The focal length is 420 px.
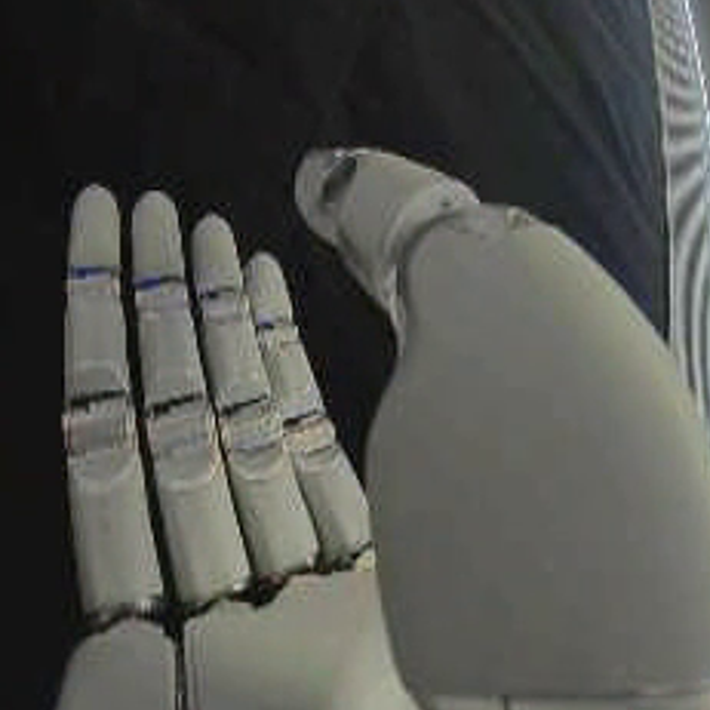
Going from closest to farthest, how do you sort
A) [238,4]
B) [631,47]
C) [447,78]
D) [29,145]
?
[29,145] → [238,4] → [447,78] → [631,47]

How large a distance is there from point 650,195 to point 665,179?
17.4 cm

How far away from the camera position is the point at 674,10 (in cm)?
136.9

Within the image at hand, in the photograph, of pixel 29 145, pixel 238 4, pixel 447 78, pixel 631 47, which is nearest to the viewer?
pixel 29 145

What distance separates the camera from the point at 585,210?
1.031m

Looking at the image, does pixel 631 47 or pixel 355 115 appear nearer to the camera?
pixel 355 115

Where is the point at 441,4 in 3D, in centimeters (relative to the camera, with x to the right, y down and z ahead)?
(18.7, -64.3, 80.4)

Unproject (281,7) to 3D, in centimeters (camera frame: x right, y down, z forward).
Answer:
(-14.2, -49.4, 63.9)

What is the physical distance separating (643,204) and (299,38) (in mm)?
1269

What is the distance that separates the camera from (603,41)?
1.157 m

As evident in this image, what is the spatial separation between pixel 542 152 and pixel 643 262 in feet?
1.950

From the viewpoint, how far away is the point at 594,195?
3.472 feet

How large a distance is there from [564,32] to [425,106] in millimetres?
685

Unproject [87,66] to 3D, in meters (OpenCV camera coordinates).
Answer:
(-0.400, -0.328, 0.483)

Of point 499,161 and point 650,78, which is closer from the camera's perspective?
point 499,161

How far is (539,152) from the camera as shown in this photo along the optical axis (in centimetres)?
94.3

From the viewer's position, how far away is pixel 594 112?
1.088 m

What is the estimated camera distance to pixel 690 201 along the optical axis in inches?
49.88

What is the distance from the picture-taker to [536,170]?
0.937 m

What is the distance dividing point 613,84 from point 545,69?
44.3cm

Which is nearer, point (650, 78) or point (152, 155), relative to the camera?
point (152, 155)

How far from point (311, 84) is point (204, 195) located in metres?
0.254

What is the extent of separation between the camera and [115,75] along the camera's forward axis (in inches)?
20.21
